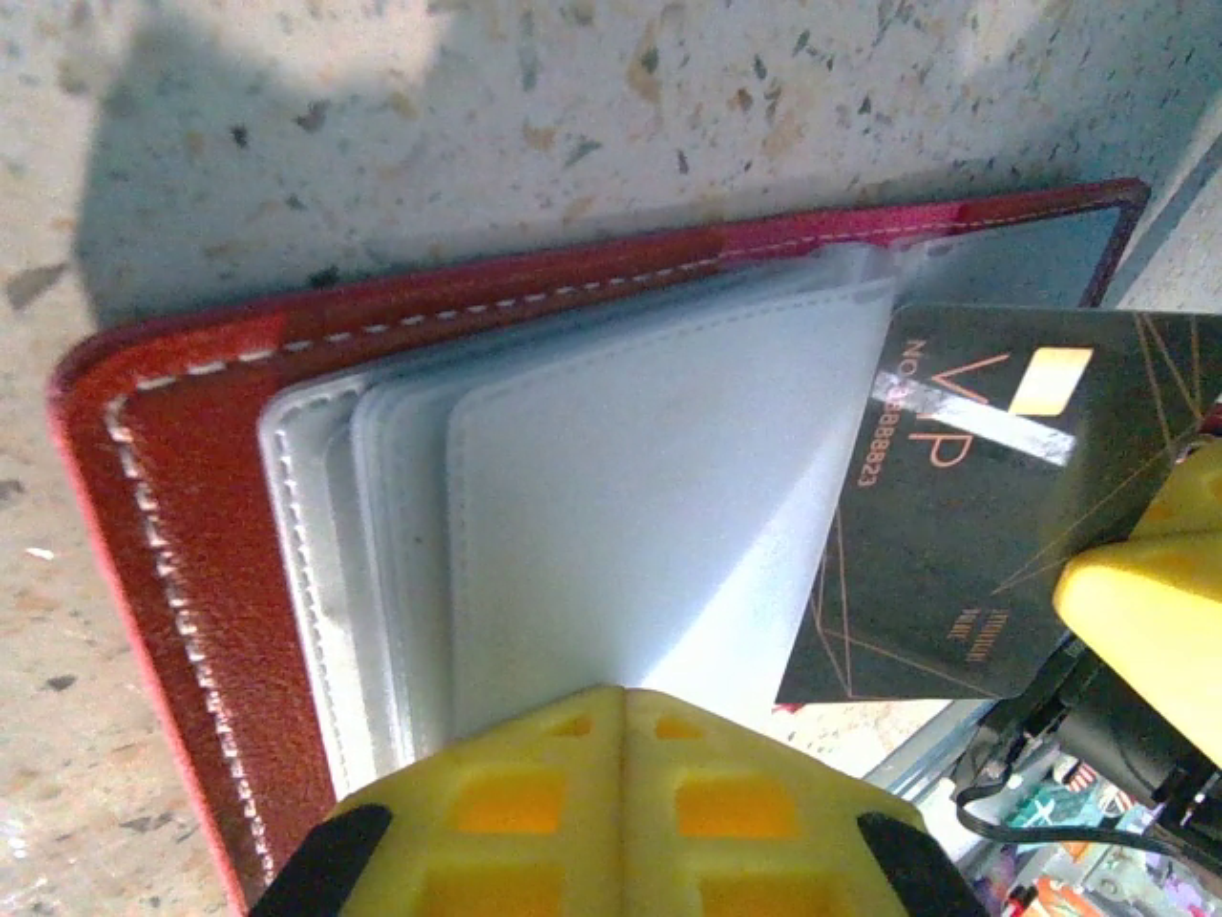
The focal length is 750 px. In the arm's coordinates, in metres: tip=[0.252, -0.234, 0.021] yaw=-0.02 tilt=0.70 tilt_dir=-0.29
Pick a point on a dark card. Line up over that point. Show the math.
Dark card: at (1020, 438)
Going straight down, the gripper lands at: (559, 663)
Offset right in the picture ≈ 0.067 m
Offset up in the picture ≈ 0.020 m
Picture right, in the arm's axes = (cos(yaw), sin(yaw)) = (cos(-0.02), sin(-0.02)) = (1.000, -0.020)
Picture up, in the arm's axes = (-sin(yaw), cos(yaw)) = (0.020, 1.000)
Move = offset right × picture right + offset up × picture up = 0.067 × (1.000, -0.020) + 0.020 × (0.020, 1.000) = (0.067, 0.019) m
Target = tip + move = (0.252, -0.234) + (0.067, 0.019) = (0.319, -0.215) m
Length of the move = √(0.067² + 0.019²) = 0.070 m
Lined up to begin with (within 0.02 m)? 0.070 ≥ 0.02, so no
